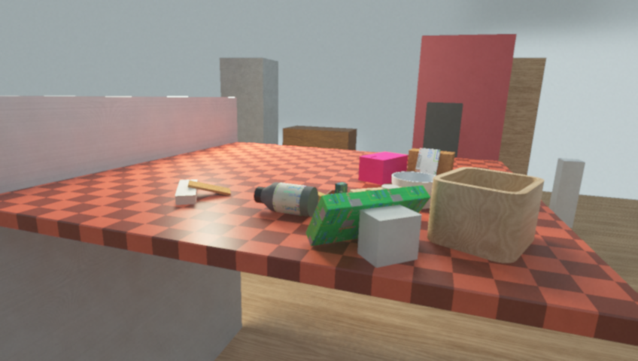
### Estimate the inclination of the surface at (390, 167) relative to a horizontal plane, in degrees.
90

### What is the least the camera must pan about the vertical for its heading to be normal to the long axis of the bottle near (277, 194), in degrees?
20

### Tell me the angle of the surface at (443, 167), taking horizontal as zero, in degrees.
90

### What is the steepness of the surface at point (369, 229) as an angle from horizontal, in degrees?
90

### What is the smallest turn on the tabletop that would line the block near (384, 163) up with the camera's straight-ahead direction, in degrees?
41

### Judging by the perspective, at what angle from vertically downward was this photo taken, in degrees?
77

